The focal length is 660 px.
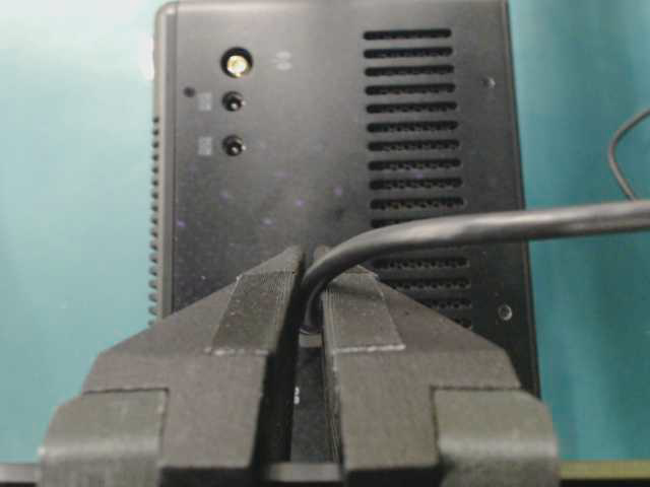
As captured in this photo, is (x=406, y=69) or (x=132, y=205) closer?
(x=406, y=69)

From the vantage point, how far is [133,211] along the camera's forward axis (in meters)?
0.39

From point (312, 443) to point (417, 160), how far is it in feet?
0.30

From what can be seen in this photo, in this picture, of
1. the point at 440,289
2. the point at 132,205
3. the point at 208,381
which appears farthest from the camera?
the point at 132,205

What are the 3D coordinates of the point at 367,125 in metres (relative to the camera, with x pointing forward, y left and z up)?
(0.209, -0.015, 0.041)

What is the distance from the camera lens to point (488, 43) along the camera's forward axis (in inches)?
8.35

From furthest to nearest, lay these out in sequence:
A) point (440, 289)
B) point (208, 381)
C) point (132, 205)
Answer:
point (132, 205)
point (440, 289)
point (208, 381)

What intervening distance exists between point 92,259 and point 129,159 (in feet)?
0.21

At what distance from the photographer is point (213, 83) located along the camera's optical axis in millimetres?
211

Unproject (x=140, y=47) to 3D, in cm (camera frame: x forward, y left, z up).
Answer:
(40.7, 11.1, 12.8)

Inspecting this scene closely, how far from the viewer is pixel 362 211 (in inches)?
8.05

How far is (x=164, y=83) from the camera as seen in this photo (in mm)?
211

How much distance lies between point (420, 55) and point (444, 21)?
0.043 ft

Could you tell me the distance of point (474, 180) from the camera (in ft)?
0.68

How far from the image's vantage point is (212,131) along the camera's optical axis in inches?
8.21

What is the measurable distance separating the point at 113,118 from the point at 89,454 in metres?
0.36

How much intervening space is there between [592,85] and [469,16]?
229mm

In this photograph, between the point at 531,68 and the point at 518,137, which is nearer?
the point at 518,137

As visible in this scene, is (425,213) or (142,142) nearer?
(425,213)

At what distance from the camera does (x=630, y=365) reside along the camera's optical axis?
1.243ft

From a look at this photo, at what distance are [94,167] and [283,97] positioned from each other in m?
0.22

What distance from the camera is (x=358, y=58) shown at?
21.2 cm

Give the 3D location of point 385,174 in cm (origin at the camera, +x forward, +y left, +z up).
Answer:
(20.7, -2.0, 2.5)
